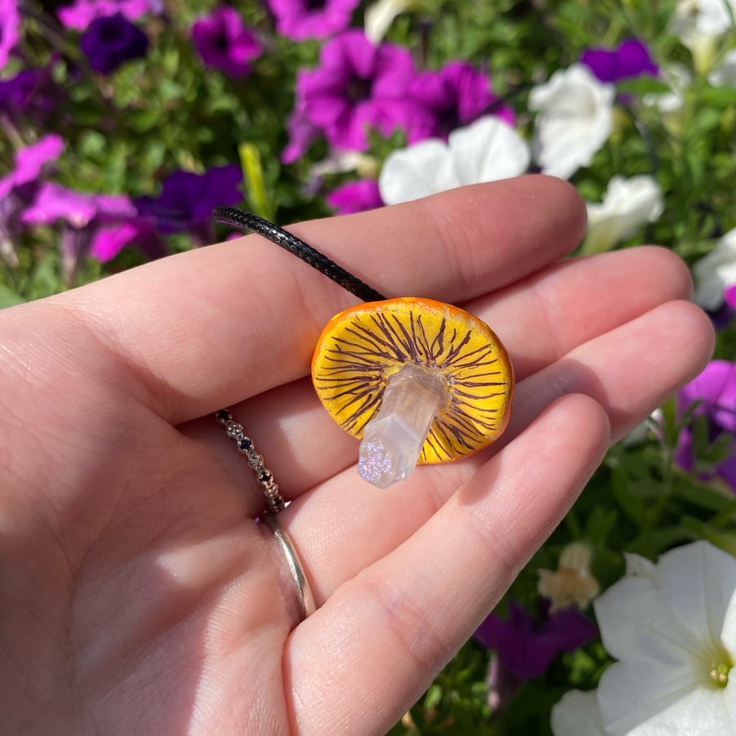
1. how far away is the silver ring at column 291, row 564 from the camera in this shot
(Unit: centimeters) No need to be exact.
19
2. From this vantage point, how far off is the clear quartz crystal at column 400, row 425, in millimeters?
171
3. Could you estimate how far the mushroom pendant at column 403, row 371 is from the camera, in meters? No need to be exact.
0.18
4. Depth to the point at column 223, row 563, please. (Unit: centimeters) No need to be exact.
18
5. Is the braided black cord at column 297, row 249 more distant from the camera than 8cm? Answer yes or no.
yes
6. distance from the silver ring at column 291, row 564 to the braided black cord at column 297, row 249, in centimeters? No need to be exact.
5
